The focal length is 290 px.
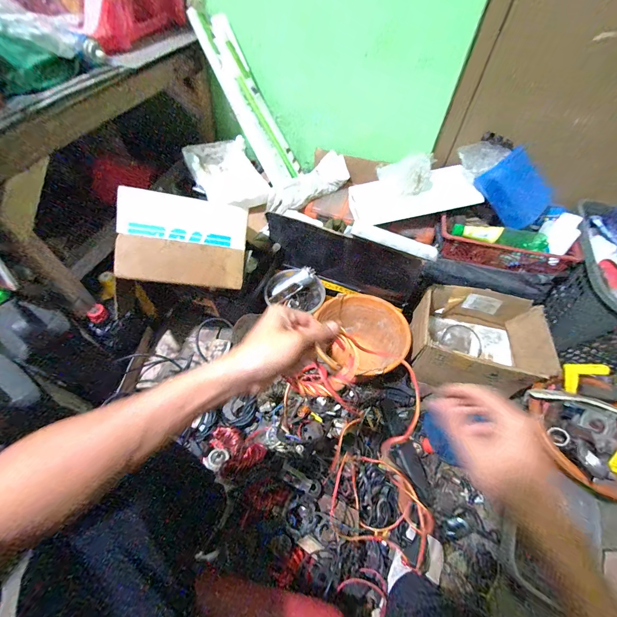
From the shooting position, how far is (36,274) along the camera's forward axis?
0.677 meters

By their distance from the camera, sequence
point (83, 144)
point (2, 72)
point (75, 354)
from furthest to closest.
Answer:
point (75, 354), point (83, 144), point (2, 72)

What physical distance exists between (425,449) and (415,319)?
0.338 metres

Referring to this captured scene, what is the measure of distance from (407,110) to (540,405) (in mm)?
867

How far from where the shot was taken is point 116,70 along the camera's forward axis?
61.9 cm

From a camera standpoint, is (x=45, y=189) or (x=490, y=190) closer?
(x=45, y=189)

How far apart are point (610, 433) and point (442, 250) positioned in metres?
0.545

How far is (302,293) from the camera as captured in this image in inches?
33.40

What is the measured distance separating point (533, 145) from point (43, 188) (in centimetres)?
119.2

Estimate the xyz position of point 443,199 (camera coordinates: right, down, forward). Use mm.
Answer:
(367, -296, 793)

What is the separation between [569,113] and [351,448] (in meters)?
1.003

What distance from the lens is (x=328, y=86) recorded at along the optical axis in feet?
2.788

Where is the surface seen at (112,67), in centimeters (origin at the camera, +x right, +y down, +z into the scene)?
(-41.0, -50.5, 61.2)

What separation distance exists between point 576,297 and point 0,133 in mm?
1234

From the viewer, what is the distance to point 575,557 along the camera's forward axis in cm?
58.9

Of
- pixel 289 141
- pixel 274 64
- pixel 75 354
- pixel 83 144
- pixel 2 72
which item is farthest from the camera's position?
pixel 289 141

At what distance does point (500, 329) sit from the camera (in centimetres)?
84.0

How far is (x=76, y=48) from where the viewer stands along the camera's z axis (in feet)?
1.757

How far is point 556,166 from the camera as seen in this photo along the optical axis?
0.824 meters

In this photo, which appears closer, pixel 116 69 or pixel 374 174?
pixel 116 69

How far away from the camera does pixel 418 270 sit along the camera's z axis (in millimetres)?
847

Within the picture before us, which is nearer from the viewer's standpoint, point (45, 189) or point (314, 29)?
point (45, 189)

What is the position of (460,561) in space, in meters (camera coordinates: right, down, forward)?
(0.321, 0.532, 0.616)
